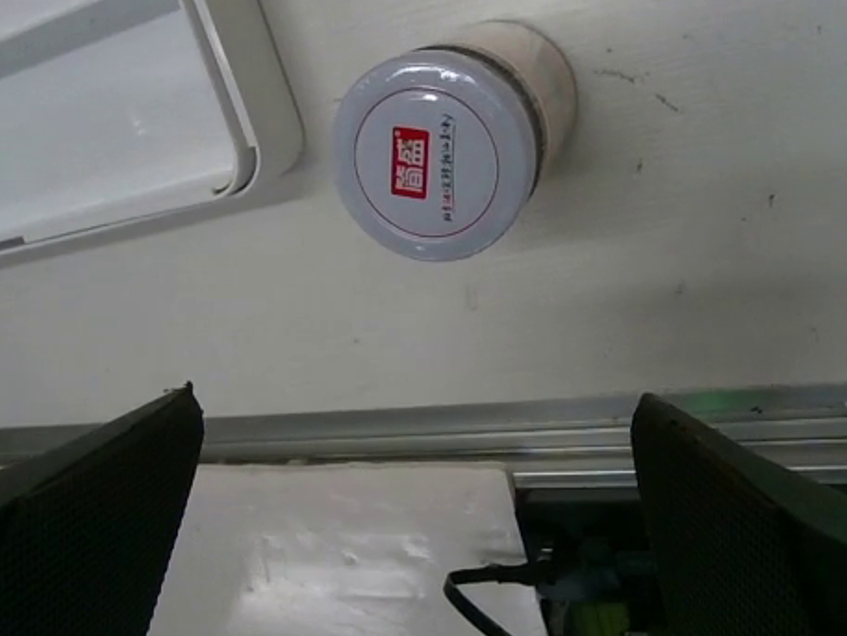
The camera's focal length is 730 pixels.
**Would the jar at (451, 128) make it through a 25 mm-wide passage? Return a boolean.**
false

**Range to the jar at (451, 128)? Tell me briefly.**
It's about 203 mm away.

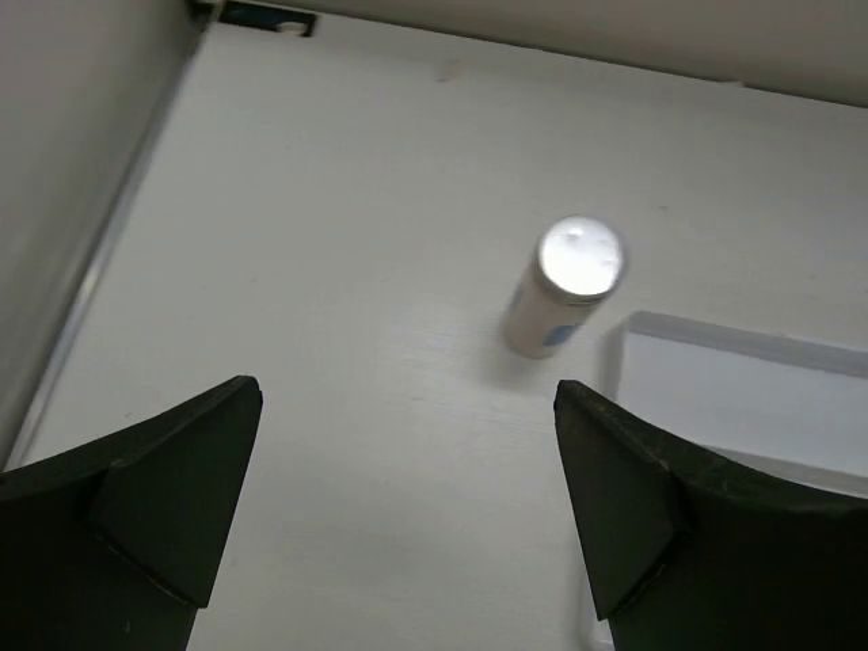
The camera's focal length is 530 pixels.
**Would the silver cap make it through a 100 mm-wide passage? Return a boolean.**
true

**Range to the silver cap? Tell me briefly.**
It's about 334 mm away.

